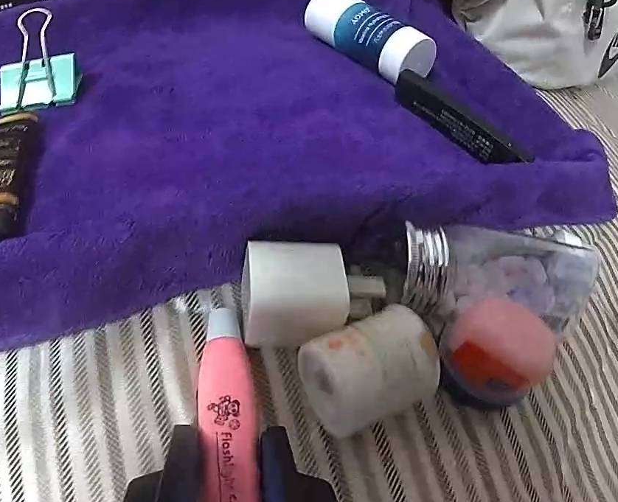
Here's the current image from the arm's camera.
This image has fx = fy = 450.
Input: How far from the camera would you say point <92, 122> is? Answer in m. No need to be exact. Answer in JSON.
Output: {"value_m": 0.19}
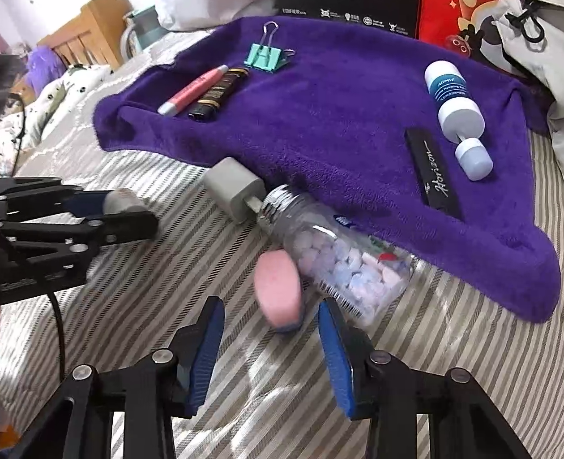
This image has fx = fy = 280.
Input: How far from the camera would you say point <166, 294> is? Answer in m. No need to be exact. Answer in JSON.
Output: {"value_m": 0.15}
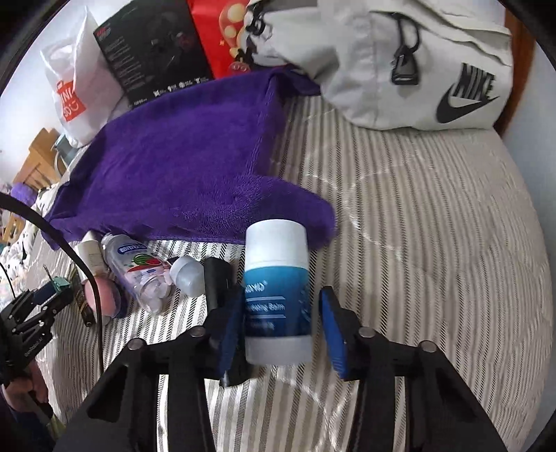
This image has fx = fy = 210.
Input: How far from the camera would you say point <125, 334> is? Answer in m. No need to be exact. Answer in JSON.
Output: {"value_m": 0.13}
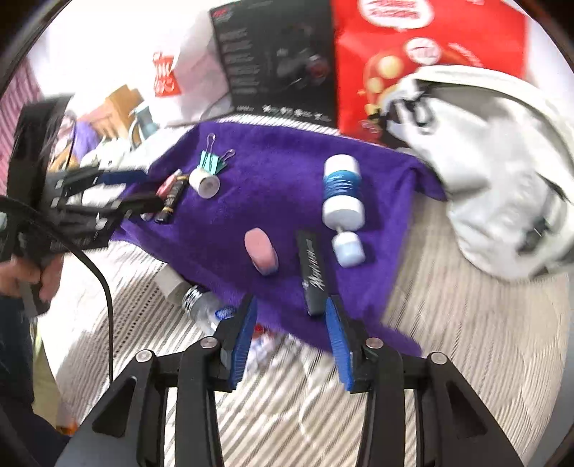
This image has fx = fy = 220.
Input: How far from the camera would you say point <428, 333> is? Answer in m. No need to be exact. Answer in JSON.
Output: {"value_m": 0.15}
